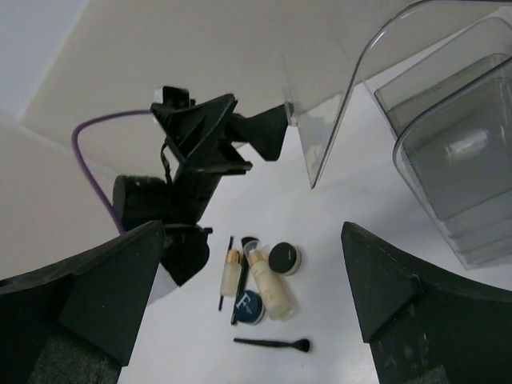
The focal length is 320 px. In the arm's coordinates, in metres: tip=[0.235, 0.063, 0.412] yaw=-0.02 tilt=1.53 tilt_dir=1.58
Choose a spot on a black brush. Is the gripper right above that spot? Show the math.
Black brush: pixel (302, 344)
Where the gripper would land: (459, 352)
Offset right in the image ~ -0.225 m
Offset up in the image ~ 0.035 m
Image right, in the arm's axes = (cos(yaw), sin(yaw)) = (cos(-0.02), sin(-0.02)) = (1.000, -0.020)
Image up, in the arm's axes = (-sin(yaw), cos(yaw)) = (0.020, 1.000)
Move = offset right * image right + offset up * image up = -0.225 * (1.000, -0.020) + 0.035 * (0.020, 1.000) = (-0.224, 0.040) m
Goal = tip + move = (0.235, 0.063) + (-0.224, 0.040) = (0.011, 0.103) m
Length of the move = sqrt((-0.224)**2 + 0.040**2) = 0.228 m
Lined up (within 0.02 m)? 0.228 >= 0.02, so no
